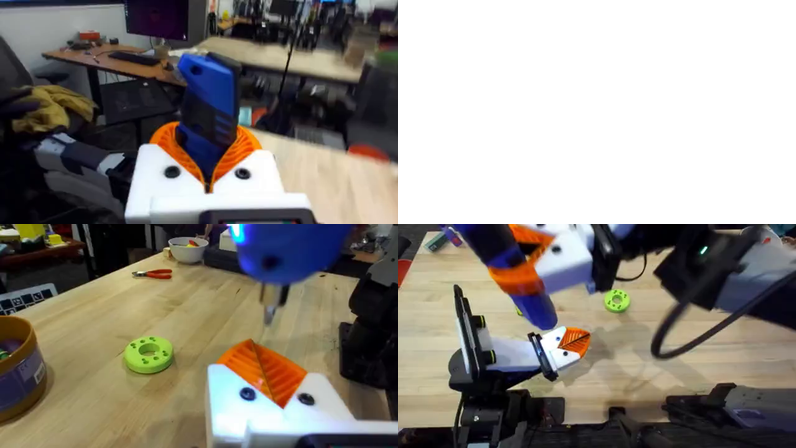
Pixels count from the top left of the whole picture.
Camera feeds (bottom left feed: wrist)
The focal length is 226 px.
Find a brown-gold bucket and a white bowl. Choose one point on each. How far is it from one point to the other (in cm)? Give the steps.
Brown-gold bucket: pixel (16, 373), depth ≈ 28.3 cm
White bowl: pixel (186, 249), depth ≈ 80.5 cm
Difference across the image ≈ 40.7 cm
Depth difference = 80.5 − 28.3 = 52.2 cm
Straight-line distance = √(difference across the image² + depth difference²) = √(40.7² + 52.2²) = 66.2 cm
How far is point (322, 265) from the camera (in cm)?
7.7
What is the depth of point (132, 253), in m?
2.213
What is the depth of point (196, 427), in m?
0.313
